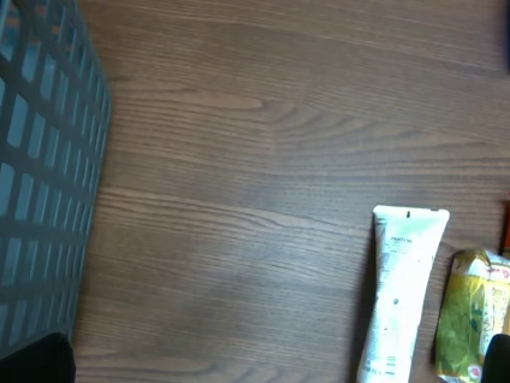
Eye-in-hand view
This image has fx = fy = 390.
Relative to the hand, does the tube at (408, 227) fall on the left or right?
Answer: right
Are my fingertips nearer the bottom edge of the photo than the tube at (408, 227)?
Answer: yes
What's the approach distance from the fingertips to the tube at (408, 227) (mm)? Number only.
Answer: 282
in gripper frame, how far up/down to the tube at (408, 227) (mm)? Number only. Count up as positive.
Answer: -111
